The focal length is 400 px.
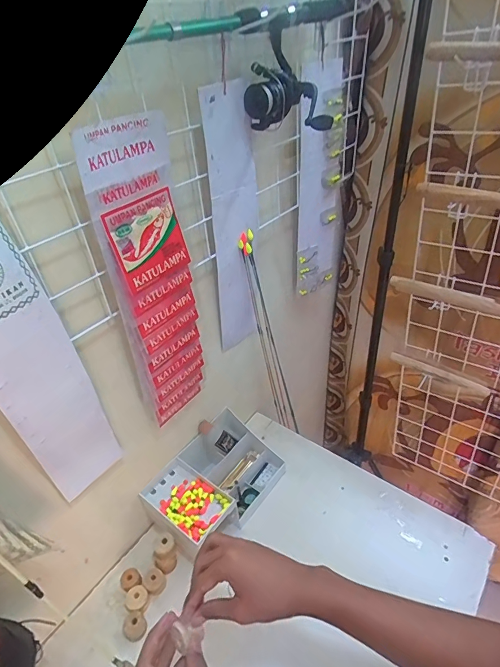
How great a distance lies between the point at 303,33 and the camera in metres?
0.572

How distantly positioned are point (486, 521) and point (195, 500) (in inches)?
32.27

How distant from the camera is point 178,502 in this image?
0.654 metres

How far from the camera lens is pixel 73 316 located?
0.473m

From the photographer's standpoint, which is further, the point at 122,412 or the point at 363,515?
the point at 363,515

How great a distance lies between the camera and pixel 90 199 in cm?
40.7

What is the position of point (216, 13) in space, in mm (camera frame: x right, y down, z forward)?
(-38, -365, 454)

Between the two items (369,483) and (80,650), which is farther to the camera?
(369,483)

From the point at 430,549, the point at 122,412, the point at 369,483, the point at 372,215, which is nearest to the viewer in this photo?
the point at 122,412

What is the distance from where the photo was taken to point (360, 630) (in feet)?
1.199

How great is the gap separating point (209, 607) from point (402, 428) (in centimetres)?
74.4

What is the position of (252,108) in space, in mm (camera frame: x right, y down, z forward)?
(3, -299, 529)

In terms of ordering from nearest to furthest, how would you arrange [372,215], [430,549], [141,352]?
1. [141,352]
2. [430,549]
3. [372,215]

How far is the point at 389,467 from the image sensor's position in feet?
4.122

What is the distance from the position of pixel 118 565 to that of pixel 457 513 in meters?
0.987

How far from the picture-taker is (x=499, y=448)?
0.884 m

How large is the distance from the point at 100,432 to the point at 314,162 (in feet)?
1.806

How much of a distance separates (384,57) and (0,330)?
2.452 ft

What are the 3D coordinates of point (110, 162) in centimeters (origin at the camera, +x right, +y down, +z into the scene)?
(-14.6, -17.9, 41.6)

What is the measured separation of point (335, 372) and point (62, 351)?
2.849 ft

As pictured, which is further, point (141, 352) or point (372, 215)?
point (372, 215)

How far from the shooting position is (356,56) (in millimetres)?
694

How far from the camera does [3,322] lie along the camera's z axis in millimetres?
374
